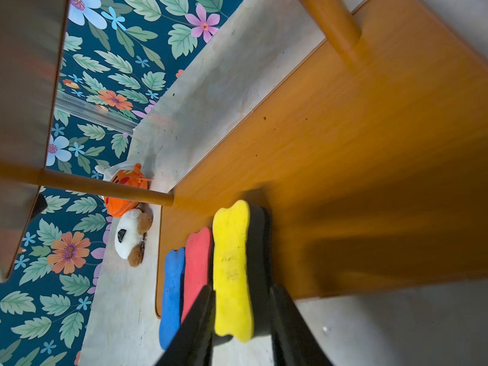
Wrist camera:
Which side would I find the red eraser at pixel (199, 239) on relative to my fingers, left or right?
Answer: Left.
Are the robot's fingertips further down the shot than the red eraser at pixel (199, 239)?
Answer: Yes.
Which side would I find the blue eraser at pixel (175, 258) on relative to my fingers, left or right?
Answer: Left.
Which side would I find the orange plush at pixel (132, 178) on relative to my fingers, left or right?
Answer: Left.
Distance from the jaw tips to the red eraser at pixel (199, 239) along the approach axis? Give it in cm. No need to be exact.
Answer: 6cm.
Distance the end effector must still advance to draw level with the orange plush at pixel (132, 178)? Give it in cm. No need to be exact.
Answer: 26cm.
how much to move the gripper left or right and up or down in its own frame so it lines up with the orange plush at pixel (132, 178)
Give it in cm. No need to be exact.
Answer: 19cm left, 8cm down.
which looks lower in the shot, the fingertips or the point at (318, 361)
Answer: The point at (318, 361).
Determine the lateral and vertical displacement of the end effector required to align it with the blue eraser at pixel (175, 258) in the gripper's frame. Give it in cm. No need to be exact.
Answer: 5cm left, 5cm down.
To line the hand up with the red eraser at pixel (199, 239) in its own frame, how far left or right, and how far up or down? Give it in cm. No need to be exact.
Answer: 3cm left, 2cm down.
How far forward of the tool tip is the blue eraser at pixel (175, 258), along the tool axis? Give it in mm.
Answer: 69mm.
